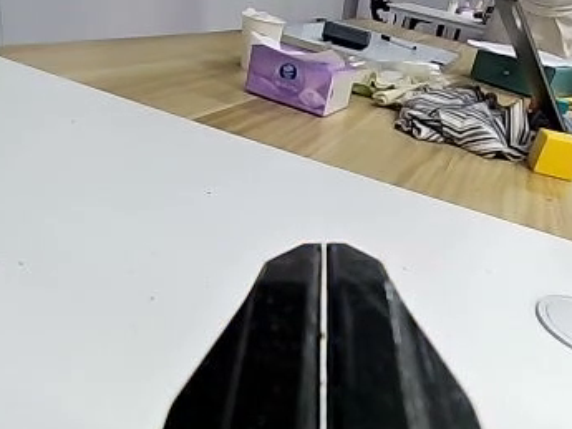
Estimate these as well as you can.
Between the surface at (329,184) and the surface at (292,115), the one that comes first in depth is the surface at (329,184).
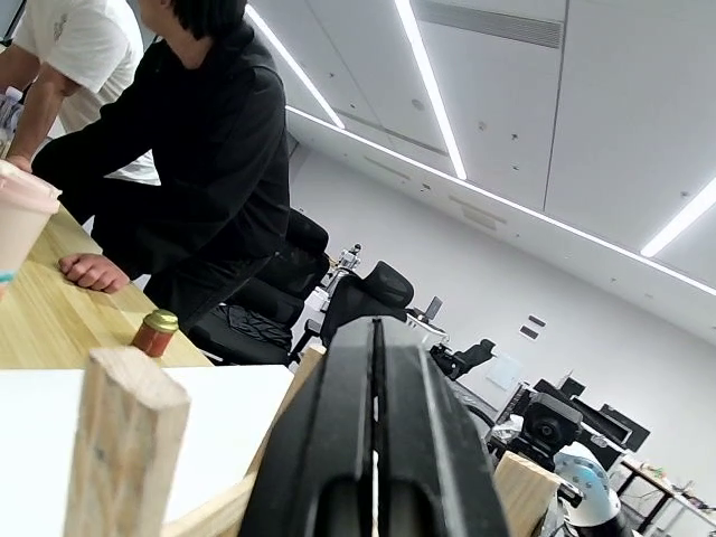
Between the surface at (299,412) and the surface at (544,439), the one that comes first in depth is the surface at (299,412).
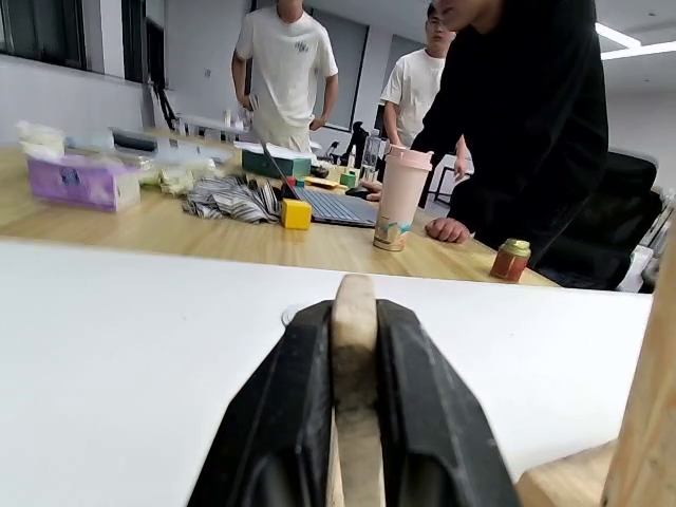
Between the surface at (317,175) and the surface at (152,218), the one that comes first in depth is the surface at (152,218).
